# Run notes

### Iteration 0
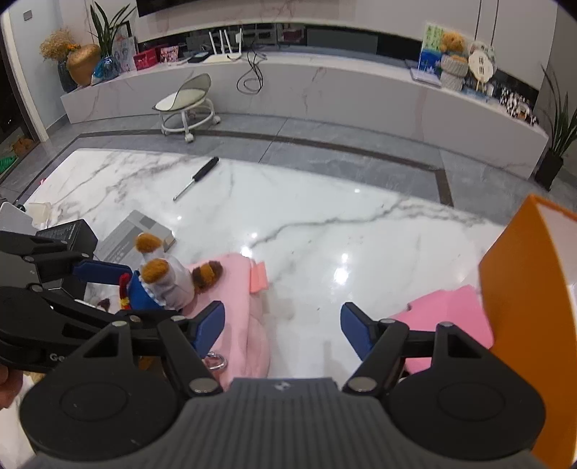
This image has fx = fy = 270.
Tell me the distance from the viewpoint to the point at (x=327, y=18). About 40.6 inches
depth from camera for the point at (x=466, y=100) About 36.1 inches
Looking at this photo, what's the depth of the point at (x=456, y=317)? About 8.1 inches
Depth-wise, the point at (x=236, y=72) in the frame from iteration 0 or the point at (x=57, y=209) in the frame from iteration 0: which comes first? The point at (x=57, y=209) in the frame from iteration 0
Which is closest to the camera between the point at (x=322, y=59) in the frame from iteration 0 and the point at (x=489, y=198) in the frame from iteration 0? The point at (x=489, y=198) in the frame from iteration 0

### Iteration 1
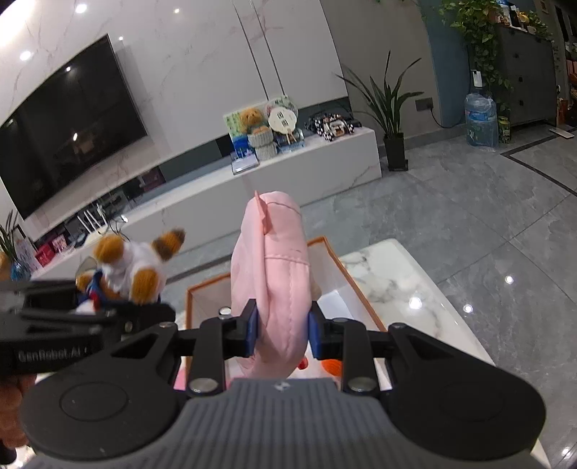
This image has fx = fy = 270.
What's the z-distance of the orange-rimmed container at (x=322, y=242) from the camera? About 15.1 inches
